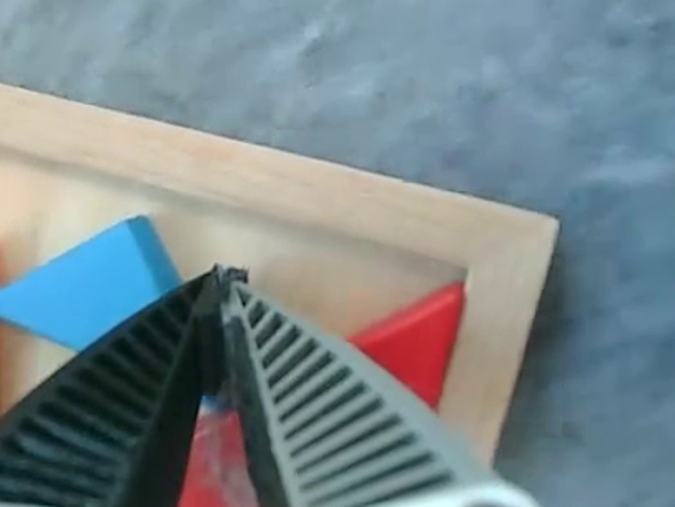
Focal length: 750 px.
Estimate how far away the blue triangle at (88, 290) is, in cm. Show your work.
Actual size ≈ 3.3 cm
Endpoints: (23, 328), (163, 248)
Size in the image = √((163 - 23)² + (328 - 248)²) = 161 px
Depth = focal length · actual size / size in the image = 750 · 3.3 / 161 = 15.4 cm
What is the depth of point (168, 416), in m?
0.101
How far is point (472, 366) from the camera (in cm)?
12.6
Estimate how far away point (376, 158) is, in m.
0.136
